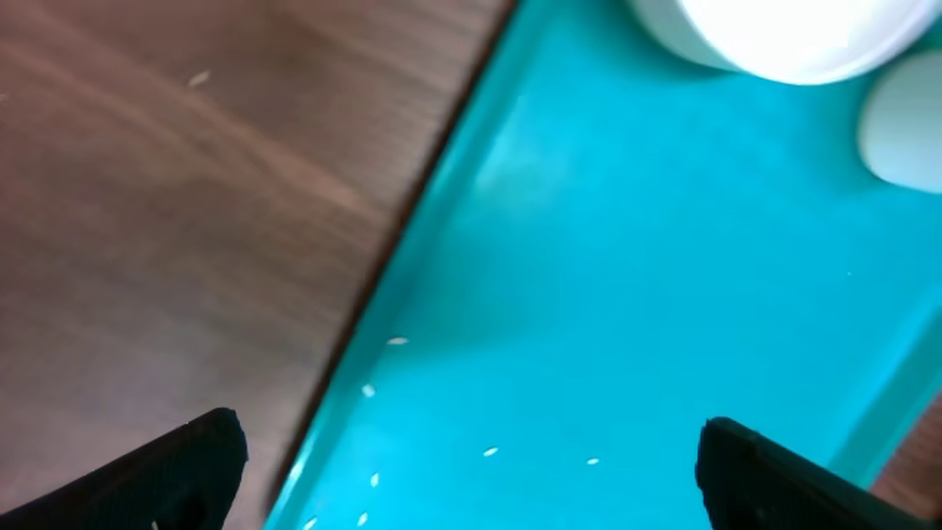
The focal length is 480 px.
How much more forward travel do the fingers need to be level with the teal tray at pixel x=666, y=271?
0.128m
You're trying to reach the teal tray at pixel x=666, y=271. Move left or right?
Right
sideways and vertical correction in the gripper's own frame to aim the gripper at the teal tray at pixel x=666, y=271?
Right by 0.091m, down by 0.028m
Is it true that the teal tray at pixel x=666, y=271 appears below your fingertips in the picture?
No
